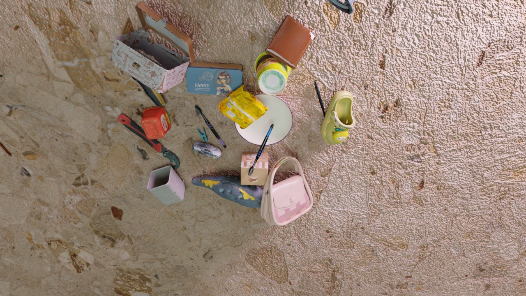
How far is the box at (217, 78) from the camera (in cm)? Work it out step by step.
Endpoints: (186, 77), (242, 80)
Actual size ≈ 17.2 cm
Size in pixels = √((242 − 186)² + (80 − 77)²) = 56 px
Focal length ≈ 380 px
Depth = focal length × actual size ÷ size in pixels = 380 × 17.2 ÷ 56 = 116.7 cm
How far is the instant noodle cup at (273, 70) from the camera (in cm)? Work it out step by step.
Endpoints: (266, 52), (266, 94)
Actual size ≈ 12.3 cm
Size in pixels = 94 − 52 = 42 px
Depth = focal length × actual size ÷ size in pixels = 380 × 12.3 ÷ 42 = 111.3 cm
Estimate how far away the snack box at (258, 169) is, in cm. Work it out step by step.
Endpoints: (253, 152), (253, 185)
Actual size ≈ 11.6 cm
Size in pixels = 185 − 152 = 33 px
Depth = focal length × actual size ÷ size in pixels = 380 × 11.6 ÷ 33 = 133.6 cm
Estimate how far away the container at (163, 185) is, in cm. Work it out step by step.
Endpoints: (166, 165), (166, 205)
Actual size ≈ 14.2 cm
Size in pixels = 205 − 165 = 40 px
Depth = focal length × actual size ÷ size in pixels = 380 × 14.2 ÷ 40 = 134.9 cm
